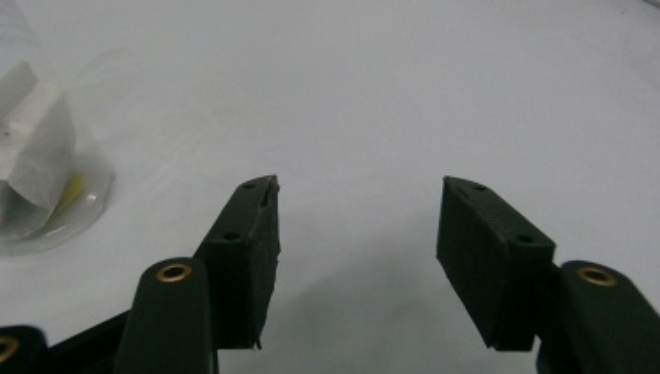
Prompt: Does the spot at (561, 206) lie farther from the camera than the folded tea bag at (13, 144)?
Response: yes

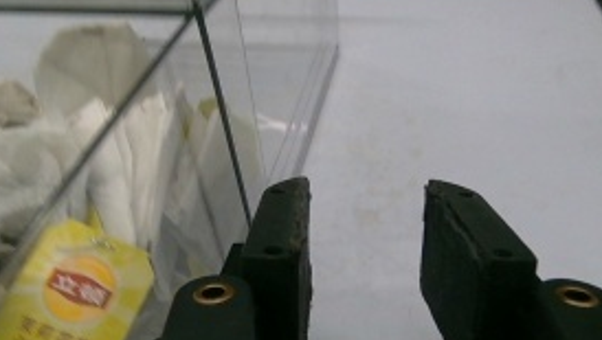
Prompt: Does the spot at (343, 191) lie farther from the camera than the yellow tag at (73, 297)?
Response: yes

